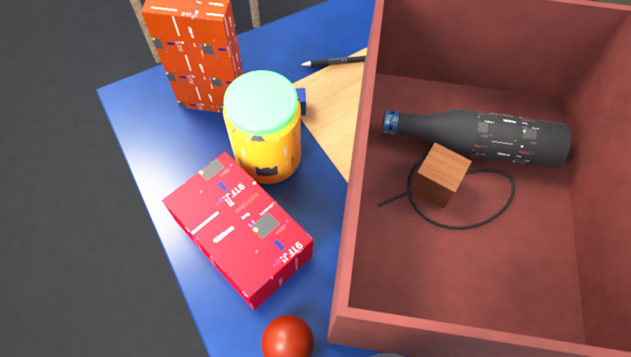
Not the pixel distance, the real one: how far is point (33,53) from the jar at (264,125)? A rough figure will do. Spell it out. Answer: one hundred fifty-five centimetres
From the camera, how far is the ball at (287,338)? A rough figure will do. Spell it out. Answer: forty-seven centimetres
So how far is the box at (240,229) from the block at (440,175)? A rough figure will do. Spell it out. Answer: twenty-five centimetres
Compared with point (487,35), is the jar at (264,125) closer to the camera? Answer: yes
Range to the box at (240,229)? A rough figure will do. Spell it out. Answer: fifty-one centimetres
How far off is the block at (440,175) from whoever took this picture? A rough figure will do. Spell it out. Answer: fifty-six centimetres
